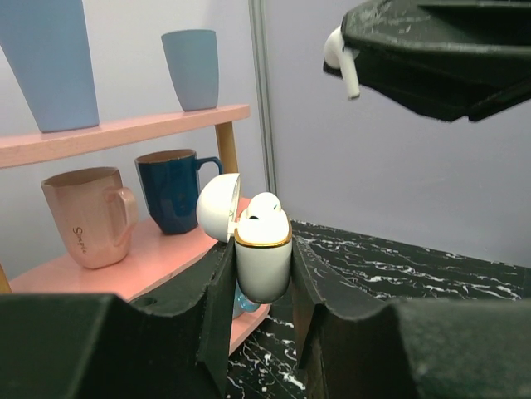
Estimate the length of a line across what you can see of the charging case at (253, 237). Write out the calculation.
Physical size ≈ 5.1 cm
Edge pixels: (215, 177), (286, 288)
Size in the image = √((286 − 215)² + (288 − 177)²) = 132 px
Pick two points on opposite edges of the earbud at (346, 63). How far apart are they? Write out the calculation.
Physical size ≈ 2.3 cm
Edge pixels: (329, 36), (359, 84)
Size in the image = √((359 − 329)² + (84 − 36)²) = 57 px
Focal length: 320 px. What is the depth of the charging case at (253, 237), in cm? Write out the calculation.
Depth = focal length × physical size ÷ size in the image = 320 × 5.1 ÷ 132 = 12.4 cm
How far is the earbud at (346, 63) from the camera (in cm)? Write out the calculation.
Depth = focal length × physical size ÷ size in the image = 320 × 2.3 ÷ 57 = 12.9 cm
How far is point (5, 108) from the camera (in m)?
0.525
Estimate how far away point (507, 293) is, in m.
0.574
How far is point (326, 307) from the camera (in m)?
0.070
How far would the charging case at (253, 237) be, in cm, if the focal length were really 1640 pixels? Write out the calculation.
Depth = focal length × physical size ÷ size in the image = 1640 × 5.1 ÷ 132 = 63.4 cm
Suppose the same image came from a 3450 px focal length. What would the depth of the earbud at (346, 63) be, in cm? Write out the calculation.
Depth = focal length × physical size ÷ size in the image = 3450 × 2.3 ÷ 57 = 139.2 cm
